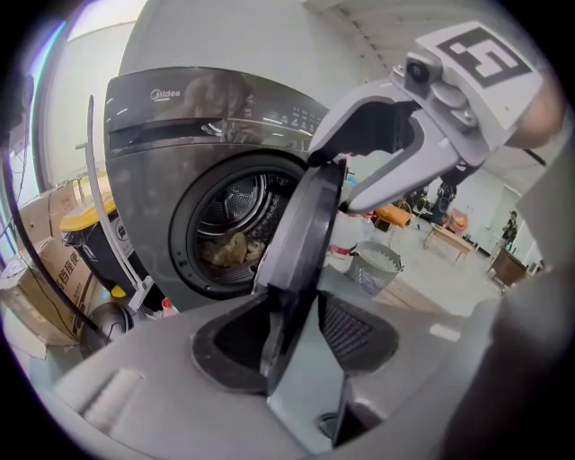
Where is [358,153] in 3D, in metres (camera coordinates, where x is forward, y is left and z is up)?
(0.128, -0.075, 0.083)

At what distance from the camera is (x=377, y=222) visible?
7.380 feet

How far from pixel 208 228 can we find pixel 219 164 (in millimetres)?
584

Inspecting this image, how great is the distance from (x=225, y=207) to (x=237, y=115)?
601mm

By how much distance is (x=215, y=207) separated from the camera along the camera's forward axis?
672 mm

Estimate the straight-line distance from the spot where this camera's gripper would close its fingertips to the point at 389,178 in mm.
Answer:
113

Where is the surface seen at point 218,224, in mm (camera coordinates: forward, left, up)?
(719, 404, 26)

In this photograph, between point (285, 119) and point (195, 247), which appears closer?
point (285, 119)

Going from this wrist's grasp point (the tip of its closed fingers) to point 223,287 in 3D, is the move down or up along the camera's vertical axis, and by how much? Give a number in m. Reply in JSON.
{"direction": "down", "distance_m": 0.124}

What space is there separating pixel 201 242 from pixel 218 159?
50.2 centimetres

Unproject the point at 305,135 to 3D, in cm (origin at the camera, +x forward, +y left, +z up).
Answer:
(27.8, -3.8, 21.9)

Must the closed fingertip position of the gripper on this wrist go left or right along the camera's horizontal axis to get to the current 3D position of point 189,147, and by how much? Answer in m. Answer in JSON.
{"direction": "left", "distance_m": 0.164}

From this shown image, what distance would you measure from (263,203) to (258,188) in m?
0.100

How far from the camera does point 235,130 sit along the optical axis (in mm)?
191

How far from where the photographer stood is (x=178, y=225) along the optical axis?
213 millimetres

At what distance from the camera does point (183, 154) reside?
163 millimetres

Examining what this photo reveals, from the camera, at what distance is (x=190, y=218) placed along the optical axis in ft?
0.738

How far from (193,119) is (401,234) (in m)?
3.178

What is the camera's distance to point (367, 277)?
2.541ft

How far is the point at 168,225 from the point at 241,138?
0.667 ft

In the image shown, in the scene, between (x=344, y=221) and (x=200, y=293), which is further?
(x=344, y=221)

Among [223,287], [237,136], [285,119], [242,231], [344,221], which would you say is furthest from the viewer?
[344,221]

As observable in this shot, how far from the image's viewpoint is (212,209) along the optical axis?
668 millimetres

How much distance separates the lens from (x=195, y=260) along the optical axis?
270 mm

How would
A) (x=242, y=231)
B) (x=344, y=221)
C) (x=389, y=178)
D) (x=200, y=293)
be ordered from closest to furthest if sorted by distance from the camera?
(x=389, y=178) → (x=200, y=293) → (x=242, y=231) → (x=344, y=221)

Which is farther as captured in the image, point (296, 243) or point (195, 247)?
point (195, 247)

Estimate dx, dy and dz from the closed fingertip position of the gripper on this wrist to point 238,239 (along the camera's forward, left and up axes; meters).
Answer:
(0.486, 0.242, 0.004)
